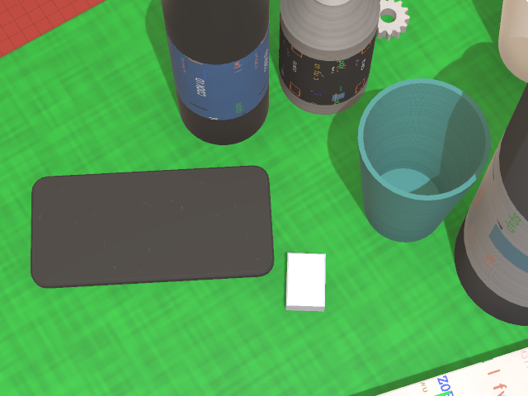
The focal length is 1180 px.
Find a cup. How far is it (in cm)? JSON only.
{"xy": [419, 155], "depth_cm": 74.6}
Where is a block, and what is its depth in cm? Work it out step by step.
Pixel: (305, 281)
Edges: (305, 310), (306, 253)
Size in pixels = √((306 - 305)² + (310 - 253)²) = 57 px
True size ≈ 3.5 cm
Depth = focal length × true size / size in pixels = 1180 × 3.5 / 57 = 72.5 cm
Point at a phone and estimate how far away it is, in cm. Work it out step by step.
Pixel: (151, 227)
Edges: (32, 233), (271, 220)
Size in pixels = √((271 - 32)² + (233 - 220)²) = 239 px
True size ≈ 15.1 cm
Depth = focal length × true size / size in pixels = 1180 × 15.1 / 239 = 74.6 cm
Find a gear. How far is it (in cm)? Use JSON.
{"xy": [398, 16], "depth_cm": 79.8}
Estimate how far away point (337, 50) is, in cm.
69.8
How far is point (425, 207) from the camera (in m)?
0.663
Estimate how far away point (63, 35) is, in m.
0.804
